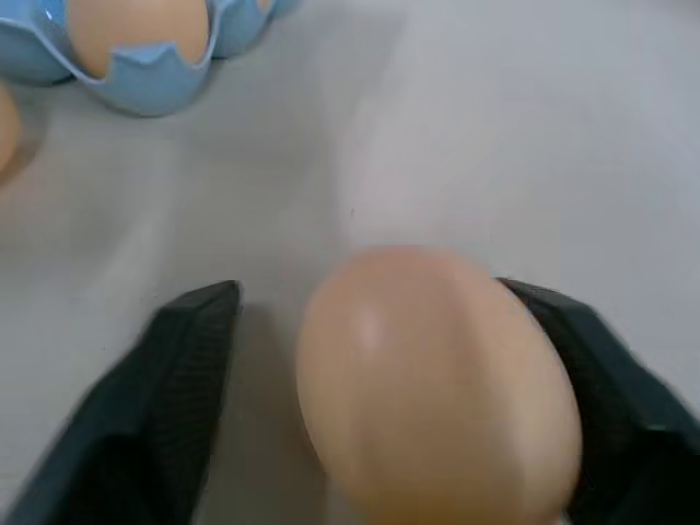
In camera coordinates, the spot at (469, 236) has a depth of 12.0 centimeters.
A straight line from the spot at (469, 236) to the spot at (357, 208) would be 3.2 centimeters long.
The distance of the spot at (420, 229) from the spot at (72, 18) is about 10.7 centimeters.
